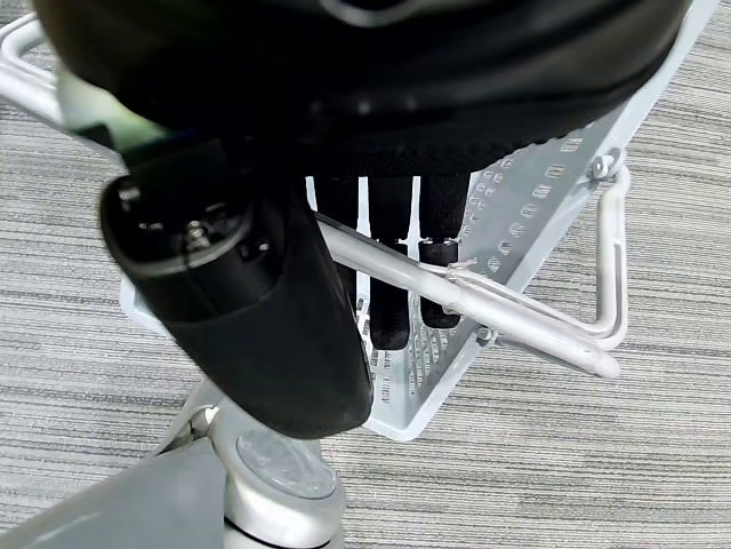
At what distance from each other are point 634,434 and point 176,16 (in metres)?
0.705

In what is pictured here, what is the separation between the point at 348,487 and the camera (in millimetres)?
509

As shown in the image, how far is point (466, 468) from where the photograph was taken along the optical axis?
51.9 cm

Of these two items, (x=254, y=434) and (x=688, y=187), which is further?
(x=688, y=187)

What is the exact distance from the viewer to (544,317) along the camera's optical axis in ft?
0.390

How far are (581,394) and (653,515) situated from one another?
8.24 inches

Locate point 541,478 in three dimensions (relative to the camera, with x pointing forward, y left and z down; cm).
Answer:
(51.8, -26.8, 29.0)

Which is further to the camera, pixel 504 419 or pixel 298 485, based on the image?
pixel 504 419

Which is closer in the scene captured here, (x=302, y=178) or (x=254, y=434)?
(x=302, y=178)

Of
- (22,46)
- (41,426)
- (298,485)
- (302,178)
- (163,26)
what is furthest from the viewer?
(41,426)

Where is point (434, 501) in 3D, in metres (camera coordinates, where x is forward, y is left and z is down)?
(0.512, -0.106, 0.320)

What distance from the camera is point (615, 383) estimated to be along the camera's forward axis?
21.08 inches

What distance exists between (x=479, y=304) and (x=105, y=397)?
60.2 cm

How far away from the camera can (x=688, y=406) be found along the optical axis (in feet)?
1.752

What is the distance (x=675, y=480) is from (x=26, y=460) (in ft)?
3.193

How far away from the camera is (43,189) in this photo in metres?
0.543

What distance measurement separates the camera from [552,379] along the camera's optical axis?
21.06 inches

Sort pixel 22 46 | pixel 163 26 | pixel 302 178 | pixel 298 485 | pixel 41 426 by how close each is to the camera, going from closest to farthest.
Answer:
pixel 163 26, pixel 302 178, pixel 22 46, pixel 298 485, pixel 41 426

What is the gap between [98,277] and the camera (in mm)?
532

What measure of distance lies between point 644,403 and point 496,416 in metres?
0.234

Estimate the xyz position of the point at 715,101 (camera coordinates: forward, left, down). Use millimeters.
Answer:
(604, -632, -329)

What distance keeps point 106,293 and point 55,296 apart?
77mm

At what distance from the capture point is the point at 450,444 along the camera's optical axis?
0.522 m
